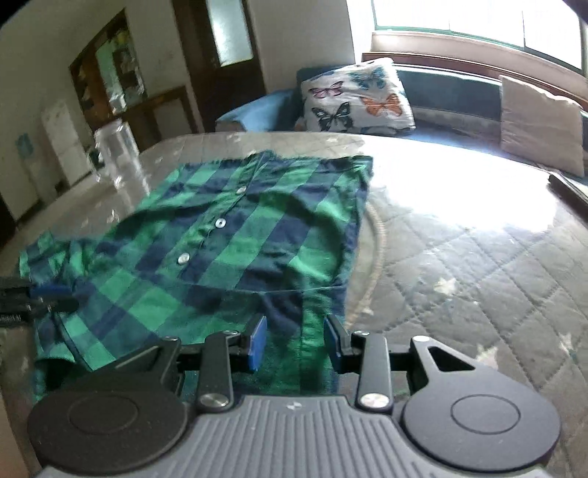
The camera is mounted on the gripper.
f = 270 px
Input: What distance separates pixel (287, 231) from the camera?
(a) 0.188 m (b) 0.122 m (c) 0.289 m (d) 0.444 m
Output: (c) 0.289 m
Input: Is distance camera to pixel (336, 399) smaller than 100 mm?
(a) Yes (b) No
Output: (a) Yes
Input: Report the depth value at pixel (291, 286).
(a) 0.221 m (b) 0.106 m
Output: (a) 0.221 m
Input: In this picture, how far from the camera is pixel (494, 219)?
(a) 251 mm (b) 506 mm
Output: (a) 251 mm
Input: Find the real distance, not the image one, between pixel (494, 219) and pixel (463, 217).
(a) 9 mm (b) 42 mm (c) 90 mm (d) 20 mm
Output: (b) 42 mm
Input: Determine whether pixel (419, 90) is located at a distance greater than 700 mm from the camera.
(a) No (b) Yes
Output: (b) Yes
